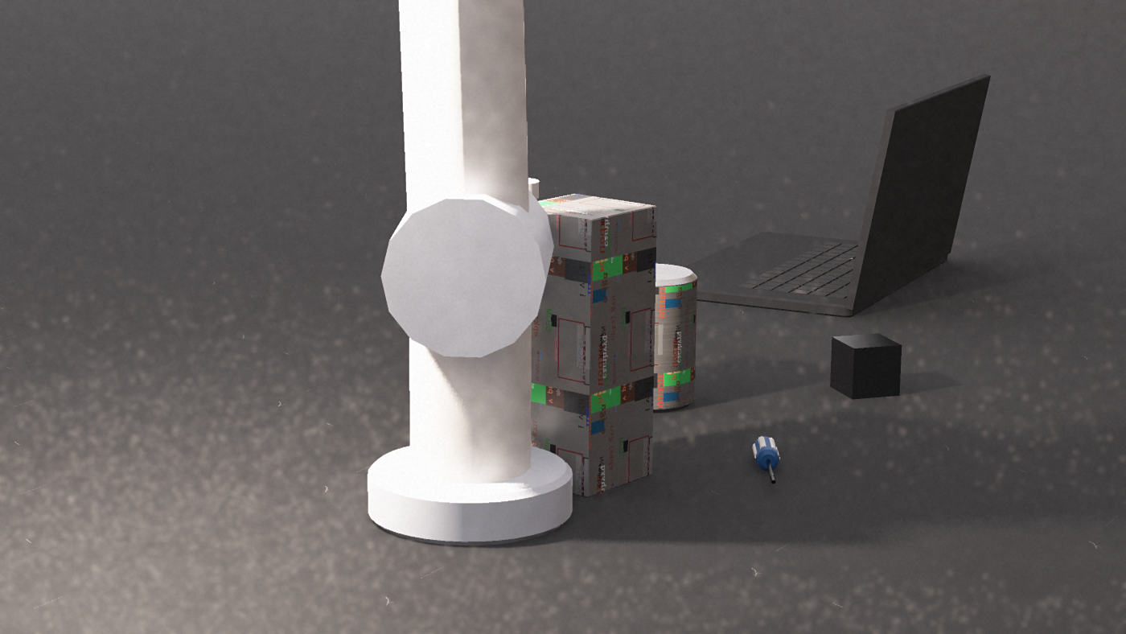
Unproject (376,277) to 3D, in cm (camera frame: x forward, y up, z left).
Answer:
(237.8, 4.1, 19.3)

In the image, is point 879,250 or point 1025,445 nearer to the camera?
point 1025,445

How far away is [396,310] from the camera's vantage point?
1.515 metres

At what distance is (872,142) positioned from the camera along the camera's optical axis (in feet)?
10.881

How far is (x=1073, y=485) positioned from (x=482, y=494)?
0.452 metres

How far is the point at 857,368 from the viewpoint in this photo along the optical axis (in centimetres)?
191.4

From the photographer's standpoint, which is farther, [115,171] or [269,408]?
[115,171]

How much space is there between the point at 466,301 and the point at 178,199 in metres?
1.364

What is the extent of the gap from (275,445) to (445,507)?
27.9 centimetres

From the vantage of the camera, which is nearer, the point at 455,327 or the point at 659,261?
the point at 455,327

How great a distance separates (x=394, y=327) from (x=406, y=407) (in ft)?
0.934

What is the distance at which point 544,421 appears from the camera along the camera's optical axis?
5.447ft

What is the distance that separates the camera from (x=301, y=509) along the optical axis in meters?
1.613

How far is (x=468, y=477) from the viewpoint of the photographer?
1557 millimetres

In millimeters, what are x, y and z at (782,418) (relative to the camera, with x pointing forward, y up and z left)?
(1858, -82, -177)

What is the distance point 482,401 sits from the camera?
5.071 ft

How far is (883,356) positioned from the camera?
1919mm
